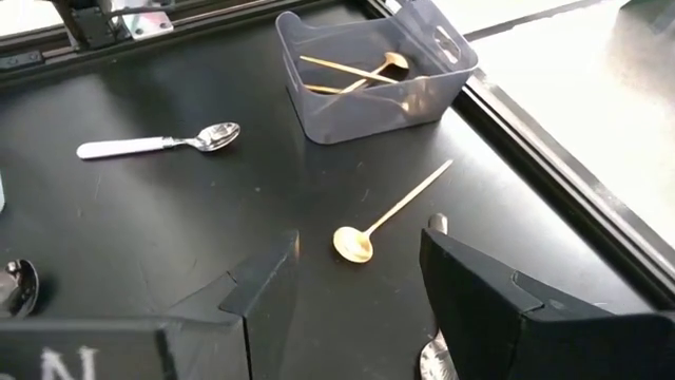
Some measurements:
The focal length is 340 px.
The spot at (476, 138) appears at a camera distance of 41 centimeters.
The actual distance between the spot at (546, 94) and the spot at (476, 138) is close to 164 centimeters.
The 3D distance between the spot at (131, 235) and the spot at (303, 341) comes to 18 centimeters.
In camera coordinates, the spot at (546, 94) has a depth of 172 centimeters.
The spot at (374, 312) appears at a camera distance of 30 centimeters.
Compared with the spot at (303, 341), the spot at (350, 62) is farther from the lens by 17 centimeters.
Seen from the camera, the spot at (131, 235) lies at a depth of 31 centimeters.
